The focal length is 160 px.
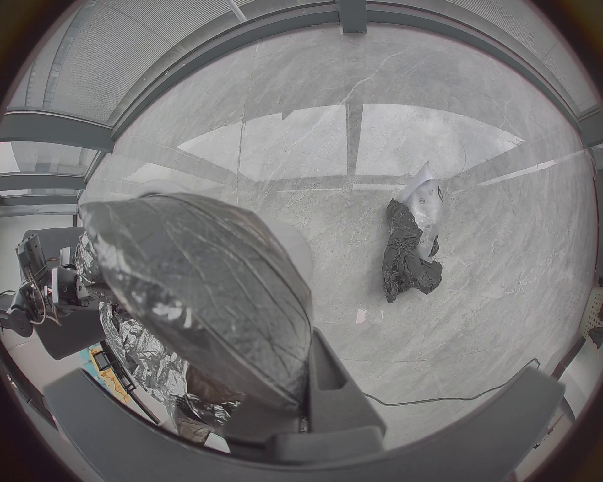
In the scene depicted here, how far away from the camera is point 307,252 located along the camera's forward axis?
29.7 cm
